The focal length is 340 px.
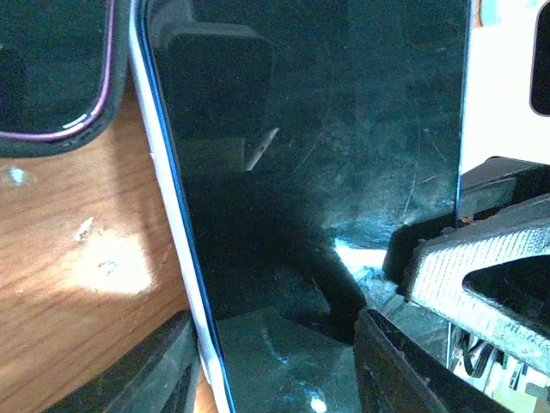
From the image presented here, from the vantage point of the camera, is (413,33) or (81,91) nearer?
(81,91)

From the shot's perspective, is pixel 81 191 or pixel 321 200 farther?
pixel 321 200

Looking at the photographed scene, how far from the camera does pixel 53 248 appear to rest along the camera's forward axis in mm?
68

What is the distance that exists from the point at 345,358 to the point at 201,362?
0.05m

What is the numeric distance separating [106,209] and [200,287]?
30mm

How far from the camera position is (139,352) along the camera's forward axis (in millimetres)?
67

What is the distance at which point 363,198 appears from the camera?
3.65 inches

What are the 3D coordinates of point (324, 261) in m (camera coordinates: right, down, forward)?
(0.015, 0.015, 0.095)

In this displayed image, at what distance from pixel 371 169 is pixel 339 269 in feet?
0.10

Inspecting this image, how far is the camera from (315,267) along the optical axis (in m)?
0.10

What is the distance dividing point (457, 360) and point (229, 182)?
37.4cm

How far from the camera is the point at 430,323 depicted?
113 millimetres

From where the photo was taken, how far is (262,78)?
0.247 feet

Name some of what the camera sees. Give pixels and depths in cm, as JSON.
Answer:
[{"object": "dark screen", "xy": [318, 129], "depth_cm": 8.3}, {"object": "dark case", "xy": [51, 77], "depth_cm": 5.2}]

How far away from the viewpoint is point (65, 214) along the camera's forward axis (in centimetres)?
6.8

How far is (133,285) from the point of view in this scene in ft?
0.27

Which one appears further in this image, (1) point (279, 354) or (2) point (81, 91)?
(1) point (279, 354)

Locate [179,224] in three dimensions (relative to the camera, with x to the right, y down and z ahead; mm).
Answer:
(-22, 4, 81)
